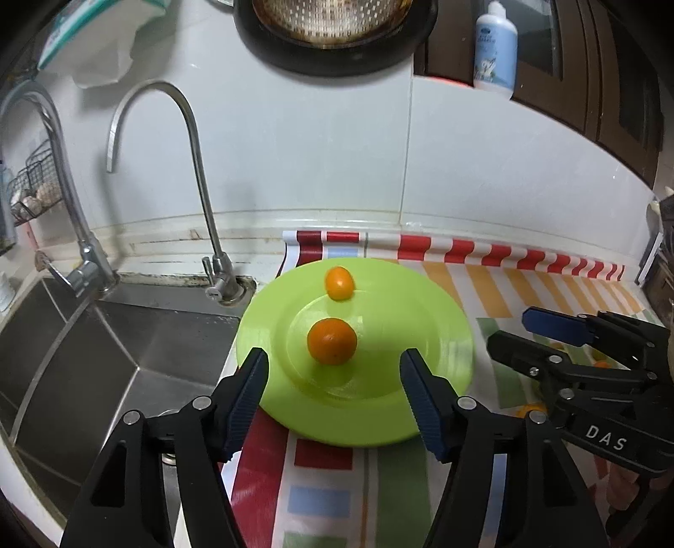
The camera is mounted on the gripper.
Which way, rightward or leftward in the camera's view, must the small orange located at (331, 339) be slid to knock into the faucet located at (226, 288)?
Leftward.
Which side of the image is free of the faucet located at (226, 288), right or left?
Right.
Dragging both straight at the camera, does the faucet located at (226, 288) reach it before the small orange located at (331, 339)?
No.
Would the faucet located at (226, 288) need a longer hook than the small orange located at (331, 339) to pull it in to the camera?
Yes.
